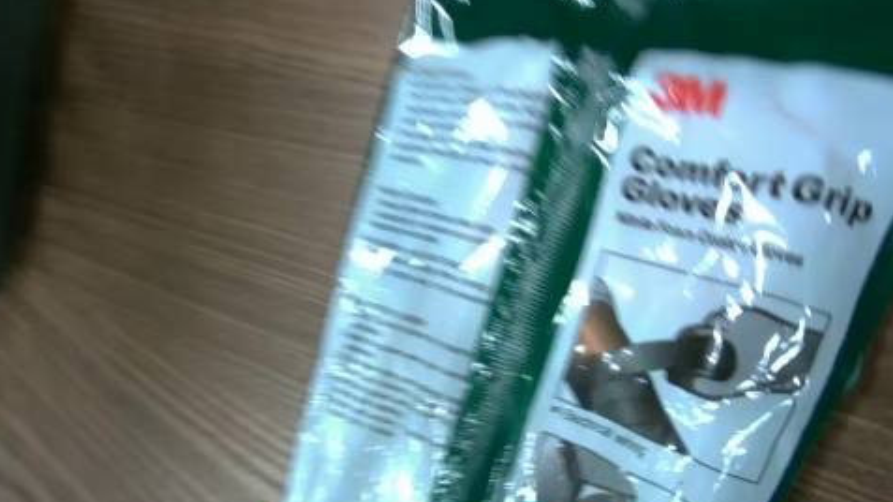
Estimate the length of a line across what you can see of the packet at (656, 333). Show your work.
Physical size ~ 13.1 cm
Opposite edges: (345, 253), (849, 383)
Apparent size = sqrt((849 - 345)**2 + (383 - 253)**2) = 520 px
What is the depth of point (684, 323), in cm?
13.5
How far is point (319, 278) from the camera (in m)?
0.207
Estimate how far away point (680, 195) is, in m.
0.136
